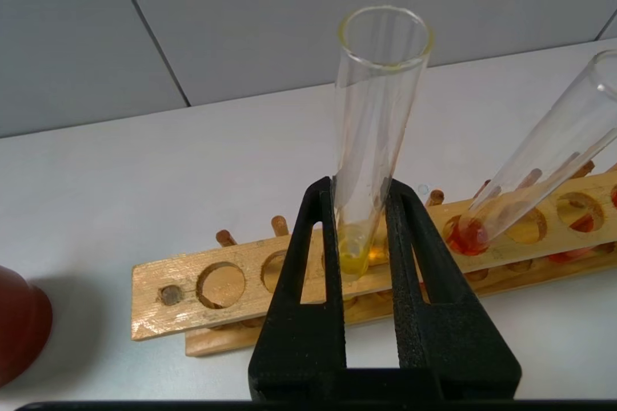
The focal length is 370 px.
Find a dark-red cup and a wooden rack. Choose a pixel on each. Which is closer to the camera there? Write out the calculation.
Dark-red cup: at (0, 331), depth: about 21.0 cm
Wooden rack: at (155, 319), depth: about 16.6 cm
Depths: 16.6 < 21.0
Closer: wooden rack
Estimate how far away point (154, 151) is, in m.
0.33
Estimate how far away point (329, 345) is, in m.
0.07
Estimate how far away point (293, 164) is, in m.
0.31
